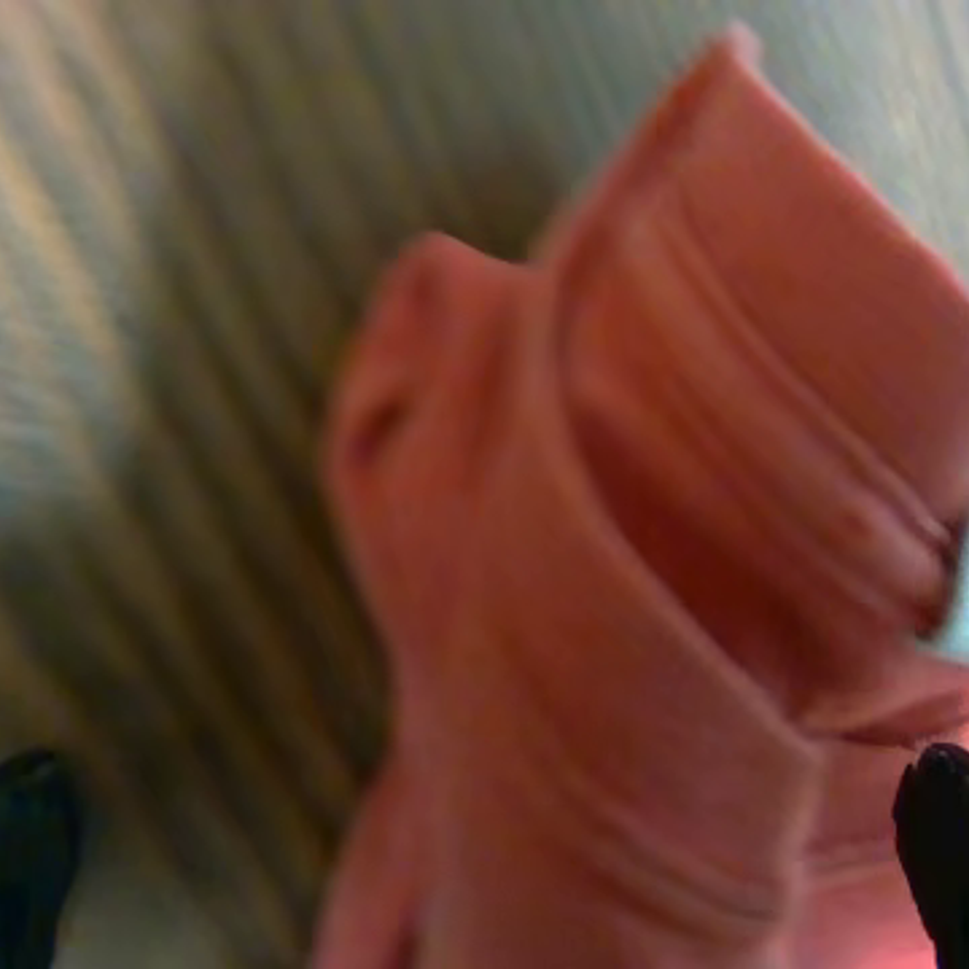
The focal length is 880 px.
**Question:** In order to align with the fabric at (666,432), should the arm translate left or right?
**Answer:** Right.

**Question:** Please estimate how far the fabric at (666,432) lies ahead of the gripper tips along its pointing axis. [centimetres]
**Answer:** Approx. 0.6 cm.

